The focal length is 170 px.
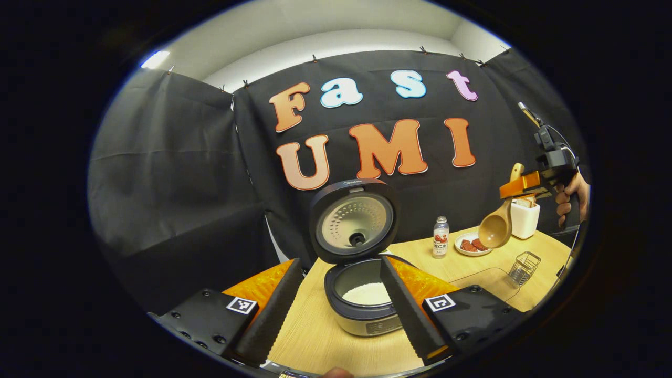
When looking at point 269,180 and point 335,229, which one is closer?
point 335,229

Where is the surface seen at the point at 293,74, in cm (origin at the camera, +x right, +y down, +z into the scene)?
(-28.1, -86.6, 81.3)

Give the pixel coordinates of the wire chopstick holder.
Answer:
(523,266)

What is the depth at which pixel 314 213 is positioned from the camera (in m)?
0.36

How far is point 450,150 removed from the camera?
69.8cm

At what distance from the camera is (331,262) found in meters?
0.44

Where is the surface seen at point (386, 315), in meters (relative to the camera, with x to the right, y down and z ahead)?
(0.092, 0.262, 0.222)

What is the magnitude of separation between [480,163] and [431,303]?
3.190 feet

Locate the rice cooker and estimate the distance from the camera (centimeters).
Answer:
(362, 314), 23.6 centimeters

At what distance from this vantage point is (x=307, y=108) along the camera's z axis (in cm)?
84.3

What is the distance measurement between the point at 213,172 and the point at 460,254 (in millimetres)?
1301

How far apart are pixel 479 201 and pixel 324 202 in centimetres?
89.3

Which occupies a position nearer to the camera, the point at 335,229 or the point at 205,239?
the point at 335,229

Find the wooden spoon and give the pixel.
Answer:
[495, 226]

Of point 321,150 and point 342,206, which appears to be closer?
point 342,206

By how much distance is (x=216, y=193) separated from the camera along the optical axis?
730 millimetres

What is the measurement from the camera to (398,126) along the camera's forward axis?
74.5cm

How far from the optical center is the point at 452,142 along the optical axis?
2.245 ft

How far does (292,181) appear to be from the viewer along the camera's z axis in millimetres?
963

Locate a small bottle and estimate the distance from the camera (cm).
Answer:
[440,238], 55.8 cm

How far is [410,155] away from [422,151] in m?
0.07
